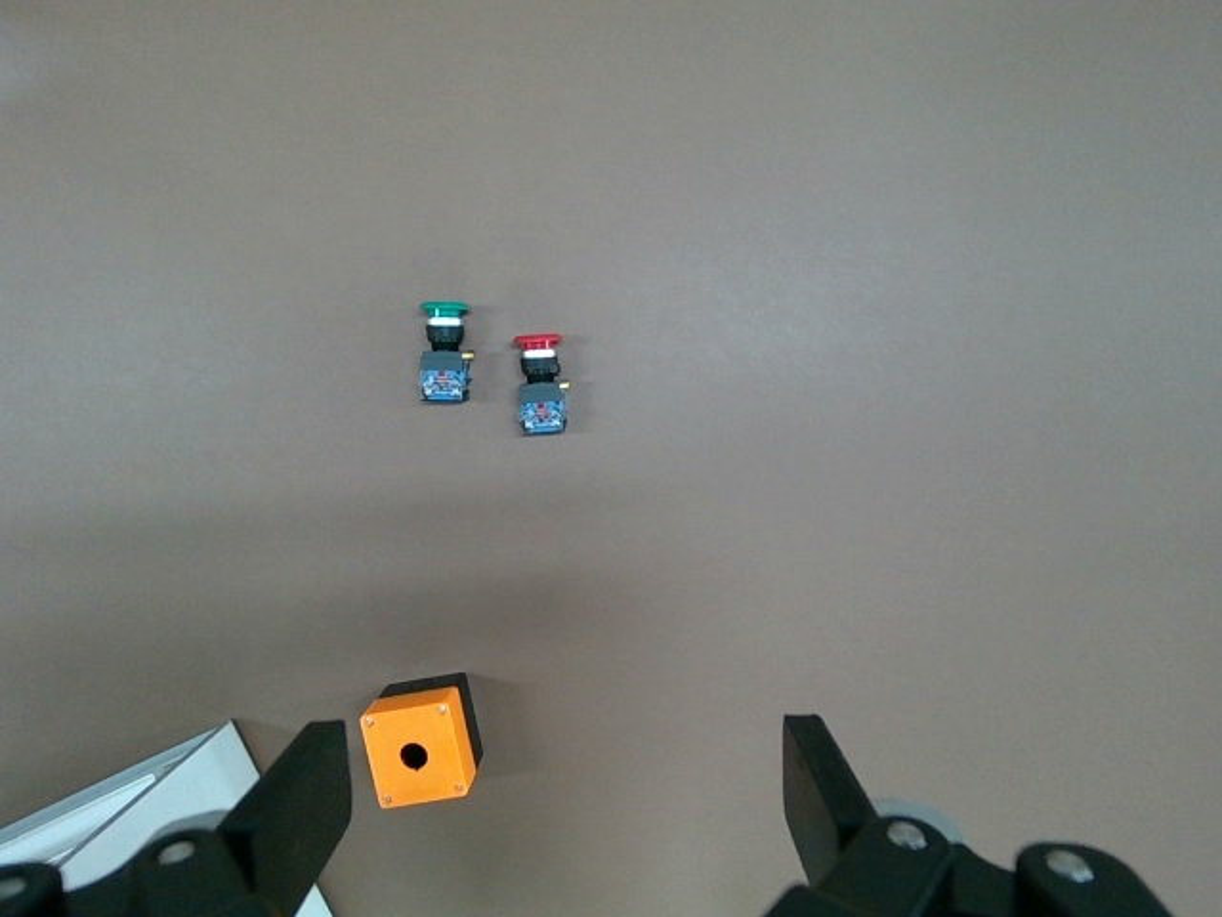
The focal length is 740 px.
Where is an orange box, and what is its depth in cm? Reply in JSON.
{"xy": [422, 734], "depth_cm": 57.7}
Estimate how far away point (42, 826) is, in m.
0.578
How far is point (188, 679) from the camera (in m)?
0.640
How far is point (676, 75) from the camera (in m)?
0.580
